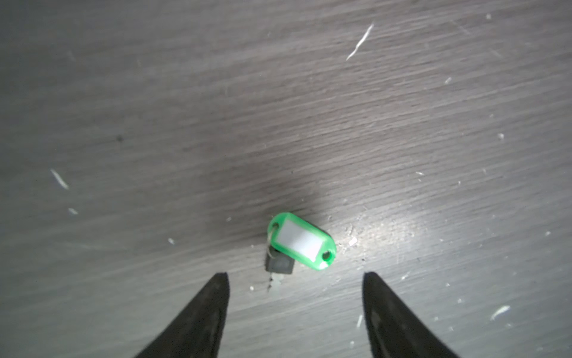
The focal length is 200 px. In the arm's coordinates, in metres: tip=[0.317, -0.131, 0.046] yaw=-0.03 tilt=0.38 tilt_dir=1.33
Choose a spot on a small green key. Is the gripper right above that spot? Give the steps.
Small green key: pixel (296, 237)
Where the gripper would land: (287, 255)
Gap right in the image ≈ 0.007 m
Gap up in the image ≈ 0.010 m
Image right, in the arm's axes = (cos(yaw), sin(yaw)) = (cos(-0.03), sin(-0.03)) = (1.000, -0.030)
Image up, in the arm's axes = (-sin(yaw), cos(yaw)) = (0.030, 1.000)
Move = gap right × image right + gap up × image up = 0.007 × (1.000, -0.030) + 0.010 × (0.030, 1.000) = (0.007, 0.010) m
New position = tip + move = (0.317, -0.131) + (0.007, 0.010) = (0.324, -0.121) m
Length of the move = √(0.007² + 0.010²) = 0.012 m
Lined up (within 0.02 m)? 0.012 < 0.02, so yes
